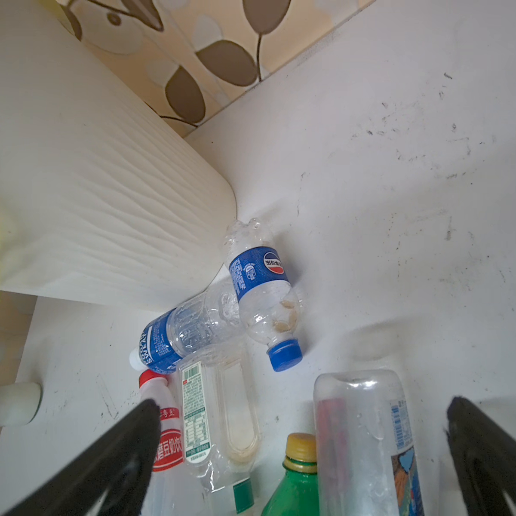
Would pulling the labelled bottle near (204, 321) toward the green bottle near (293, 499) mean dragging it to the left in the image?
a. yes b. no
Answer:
b
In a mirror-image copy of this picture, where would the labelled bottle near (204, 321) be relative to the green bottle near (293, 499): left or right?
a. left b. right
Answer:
b
